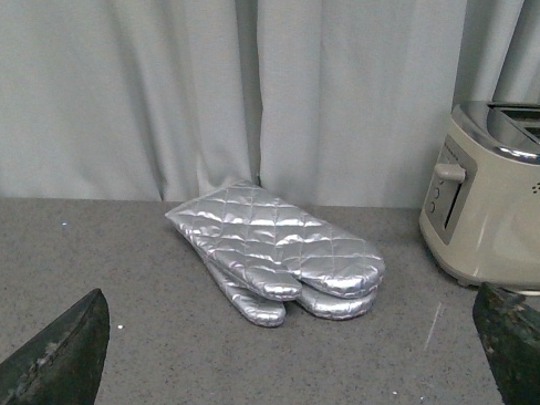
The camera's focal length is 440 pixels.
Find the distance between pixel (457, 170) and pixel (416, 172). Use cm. 17.5 centimetres.
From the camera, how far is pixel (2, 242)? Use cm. 56.3 centimetres.
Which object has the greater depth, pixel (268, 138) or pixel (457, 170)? Pixel (268, 138).
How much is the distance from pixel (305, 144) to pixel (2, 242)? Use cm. 43.3 centimetres.
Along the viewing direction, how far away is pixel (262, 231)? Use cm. 57.3 centimetres.
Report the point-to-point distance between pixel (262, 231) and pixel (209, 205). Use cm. 8.6 centimetres.
